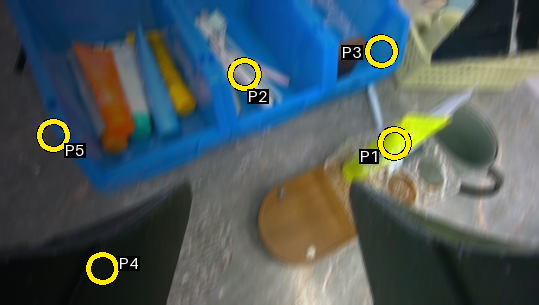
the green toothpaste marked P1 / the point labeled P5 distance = 0.394 m
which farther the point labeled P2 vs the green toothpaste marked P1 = the point labeled P2
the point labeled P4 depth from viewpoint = 0.071 m
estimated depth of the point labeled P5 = 0.335 m
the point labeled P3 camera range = 0.446 m
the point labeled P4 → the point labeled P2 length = 0.343 m
